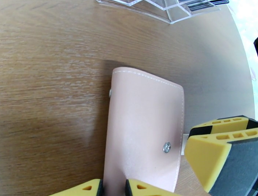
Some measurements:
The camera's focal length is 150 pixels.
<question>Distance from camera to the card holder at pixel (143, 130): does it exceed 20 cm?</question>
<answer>Nope.</answer>
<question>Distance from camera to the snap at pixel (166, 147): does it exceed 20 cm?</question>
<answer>Nope.</answer>
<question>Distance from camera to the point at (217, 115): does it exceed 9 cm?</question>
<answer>Yep.</answer>
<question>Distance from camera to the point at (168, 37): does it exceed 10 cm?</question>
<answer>Yep.</answer>
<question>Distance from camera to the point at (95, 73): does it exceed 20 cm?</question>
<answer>Nope.</answer>
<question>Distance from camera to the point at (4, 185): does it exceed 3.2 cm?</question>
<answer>Yep.</answer>
